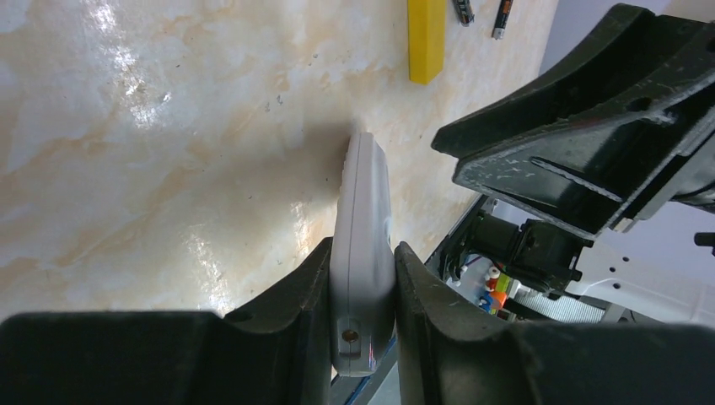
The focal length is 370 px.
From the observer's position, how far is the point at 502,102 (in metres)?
0.19

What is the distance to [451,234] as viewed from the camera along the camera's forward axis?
1.623ft

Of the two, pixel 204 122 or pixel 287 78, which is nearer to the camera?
pixel 204 122

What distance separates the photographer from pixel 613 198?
6.75 inches

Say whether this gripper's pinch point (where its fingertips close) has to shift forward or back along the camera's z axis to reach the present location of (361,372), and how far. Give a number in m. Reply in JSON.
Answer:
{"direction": "back", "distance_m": 0.034}

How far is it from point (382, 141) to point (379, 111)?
0.02m

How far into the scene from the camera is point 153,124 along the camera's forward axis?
118mm

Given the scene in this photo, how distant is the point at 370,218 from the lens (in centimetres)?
12.7

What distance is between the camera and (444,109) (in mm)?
321

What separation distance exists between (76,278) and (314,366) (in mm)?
89

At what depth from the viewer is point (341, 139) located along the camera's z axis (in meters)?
0.21

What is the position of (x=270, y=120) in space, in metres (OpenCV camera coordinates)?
(-0.041, -0.036, 0.158)

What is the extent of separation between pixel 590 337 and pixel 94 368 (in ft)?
0.14

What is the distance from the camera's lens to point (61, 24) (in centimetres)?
9.0

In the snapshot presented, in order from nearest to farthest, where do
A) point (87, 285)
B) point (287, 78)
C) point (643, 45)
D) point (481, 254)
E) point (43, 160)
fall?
point (43, 160)
point (87, 285)
point (287, 78)
point (643, 45)
point (481, 254)

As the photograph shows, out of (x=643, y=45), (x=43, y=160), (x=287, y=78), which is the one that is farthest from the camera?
(x=643, y=45)

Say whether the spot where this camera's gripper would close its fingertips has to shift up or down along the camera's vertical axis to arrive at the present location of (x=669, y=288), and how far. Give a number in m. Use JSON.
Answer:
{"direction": "down", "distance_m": 0.078}

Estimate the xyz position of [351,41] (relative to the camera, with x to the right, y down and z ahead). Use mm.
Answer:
(-6, -82, 184)

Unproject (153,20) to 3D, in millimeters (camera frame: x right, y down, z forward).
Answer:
(-62, -54, 107)

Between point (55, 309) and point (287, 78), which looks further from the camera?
point (287, 78)

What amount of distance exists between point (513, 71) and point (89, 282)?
48.8 centimetres

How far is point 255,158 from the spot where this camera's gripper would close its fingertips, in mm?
62

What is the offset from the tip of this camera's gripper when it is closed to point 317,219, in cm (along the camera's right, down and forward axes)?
(-2.7, -0.9, 6.7)

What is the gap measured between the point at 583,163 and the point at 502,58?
284 millimetres

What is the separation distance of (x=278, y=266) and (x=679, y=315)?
451 millimetres

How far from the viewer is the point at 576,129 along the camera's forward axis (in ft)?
0.52

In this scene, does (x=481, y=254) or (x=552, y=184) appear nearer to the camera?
(x=552, y=184)
